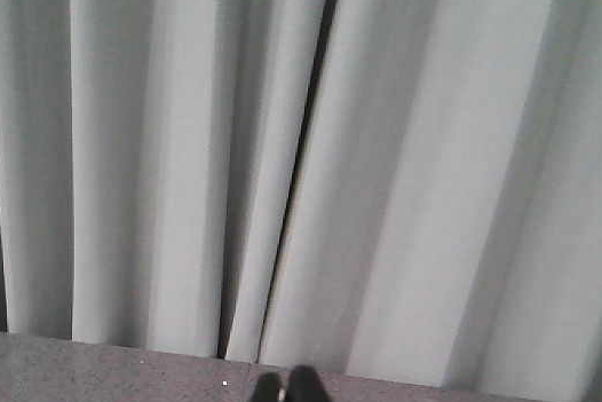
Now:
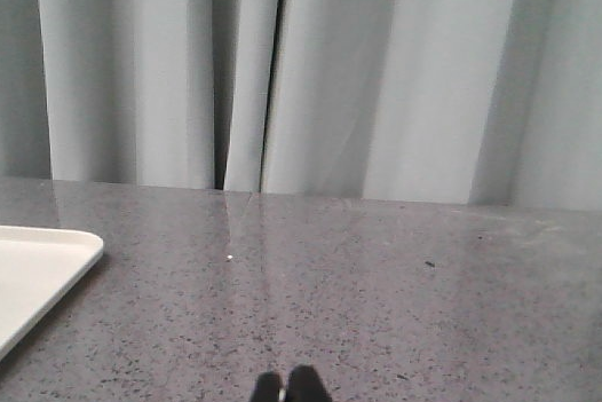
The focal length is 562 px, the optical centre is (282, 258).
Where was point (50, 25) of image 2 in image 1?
[84, 221]
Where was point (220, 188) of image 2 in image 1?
[222, 357]
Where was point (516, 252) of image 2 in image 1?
out of view
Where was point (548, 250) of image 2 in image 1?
out of view
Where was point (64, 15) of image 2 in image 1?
[97, 212]
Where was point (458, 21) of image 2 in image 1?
[440, 244]
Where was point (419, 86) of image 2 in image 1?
[404, 287]
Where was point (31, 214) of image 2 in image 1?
out of view
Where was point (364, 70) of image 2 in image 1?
[357, 267]
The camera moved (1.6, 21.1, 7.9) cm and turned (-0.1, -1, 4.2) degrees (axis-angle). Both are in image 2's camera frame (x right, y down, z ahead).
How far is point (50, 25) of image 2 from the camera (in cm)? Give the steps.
In image 1: (84, 221)
Lens distortion: small
Without the rotation = (84, 221) rotated by (0.1, 1, -4.2) degrees = (93, 234)
Parallax in y = 234 − 25 = 209 px
Pixels from centre = 234 − 258 = -24 px
Depth = (focal length × move down − pixels from centre × move ahead) / parallax = (562 × 21.1 − (-24) × 7.9) / 209 = (11858.2 − (-189.6)) / 209 = 12047.8 / 209 = 57.6 cm
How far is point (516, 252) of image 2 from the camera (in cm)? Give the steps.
In image 1: out of view, so can't triangulate
Depth by eye ≈ 49.9 cm
